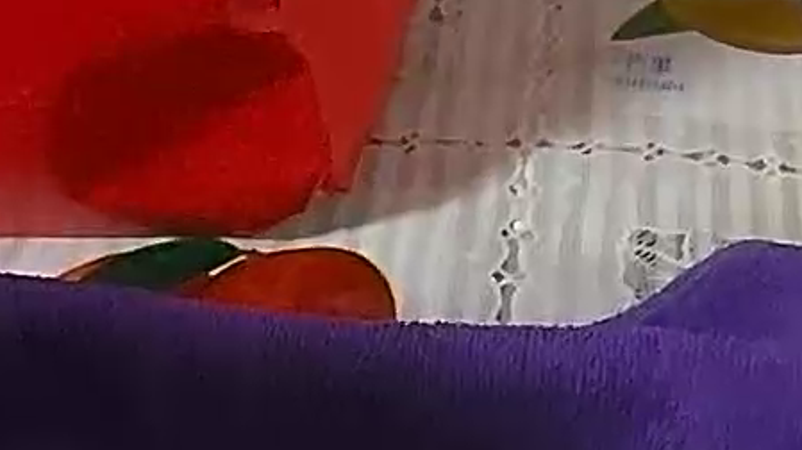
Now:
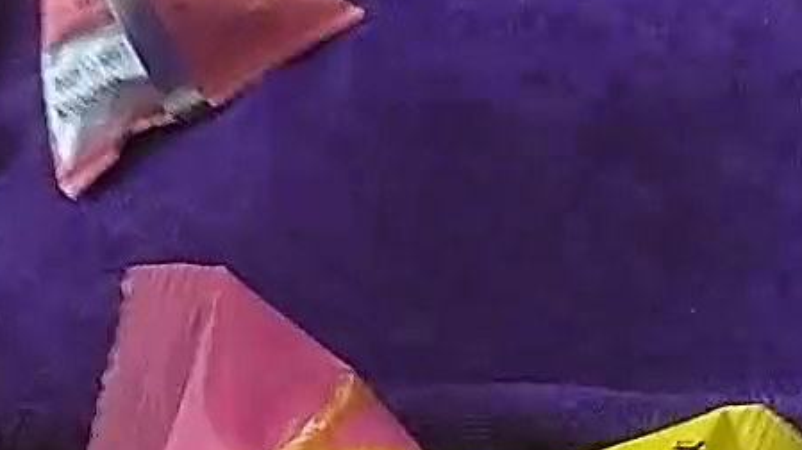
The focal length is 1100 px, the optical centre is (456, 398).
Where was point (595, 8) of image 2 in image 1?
out of view
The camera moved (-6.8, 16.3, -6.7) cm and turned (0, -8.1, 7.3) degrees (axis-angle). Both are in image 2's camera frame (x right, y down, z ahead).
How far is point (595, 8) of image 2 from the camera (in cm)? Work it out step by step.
Match in image 1: out of view, so can't triangulate
Depth by eye ≈ 23.2 cm
